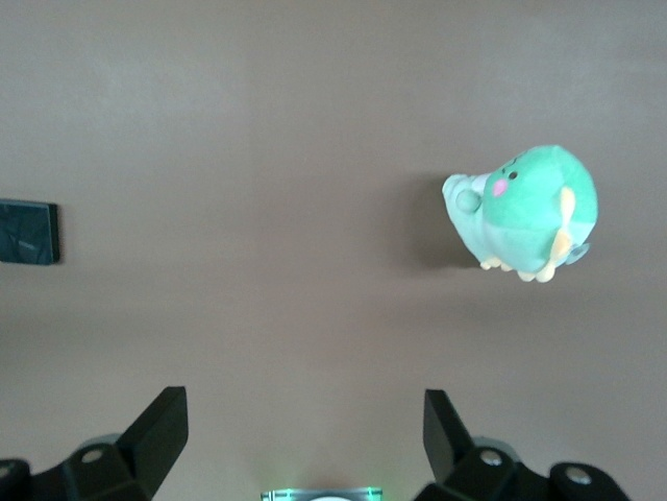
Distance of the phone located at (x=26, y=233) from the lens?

around 52.2 cm

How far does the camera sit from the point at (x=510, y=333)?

around 59.0 cm

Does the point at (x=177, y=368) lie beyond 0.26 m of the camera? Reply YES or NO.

YES

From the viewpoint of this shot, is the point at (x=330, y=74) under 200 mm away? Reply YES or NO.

NO

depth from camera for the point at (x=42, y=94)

around 49.9 cm

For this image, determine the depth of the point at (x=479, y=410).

around 62.0 cm

